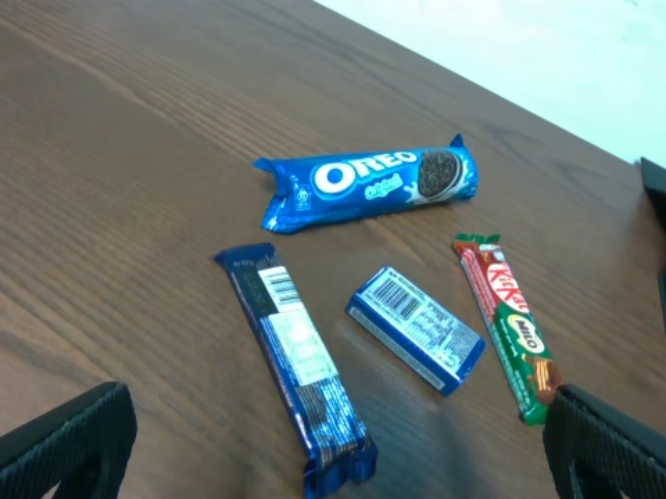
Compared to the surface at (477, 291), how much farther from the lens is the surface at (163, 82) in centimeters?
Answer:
7 centimeters
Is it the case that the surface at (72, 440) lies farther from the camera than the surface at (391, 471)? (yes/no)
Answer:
no
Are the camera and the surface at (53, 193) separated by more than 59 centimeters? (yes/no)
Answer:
no
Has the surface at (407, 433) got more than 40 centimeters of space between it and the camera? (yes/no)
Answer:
no
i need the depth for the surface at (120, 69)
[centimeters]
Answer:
37 centimeters
